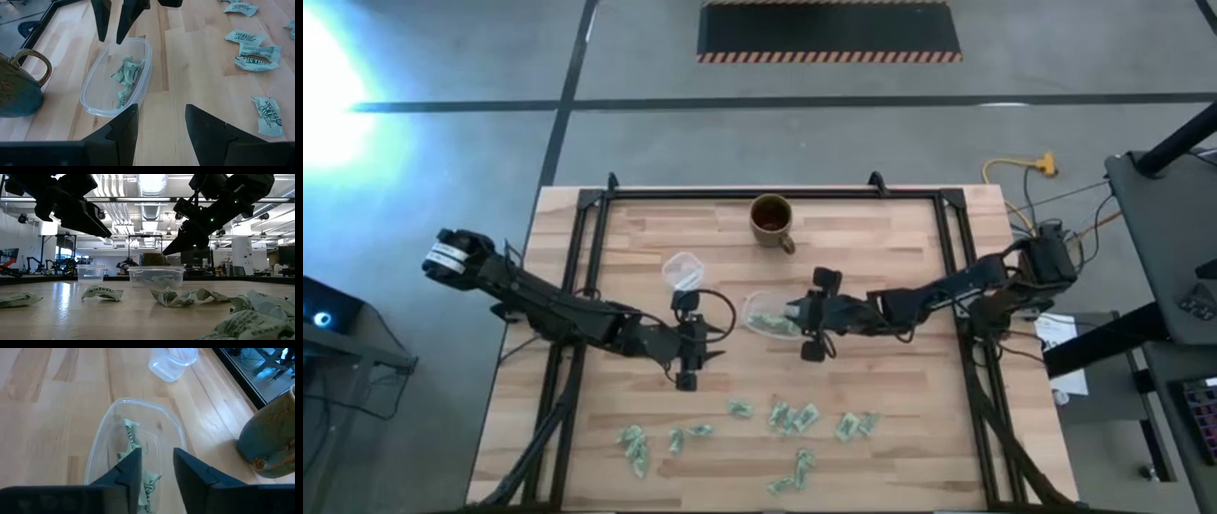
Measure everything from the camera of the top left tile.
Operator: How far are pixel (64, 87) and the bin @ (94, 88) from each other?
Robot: 3.1in
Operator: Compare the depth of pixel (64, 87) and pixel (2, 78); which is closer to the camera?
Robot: pixel (2, 78)
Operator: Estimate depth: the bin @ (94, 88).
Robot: 11.6in
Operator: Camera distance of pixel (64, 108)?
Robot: 11.3in
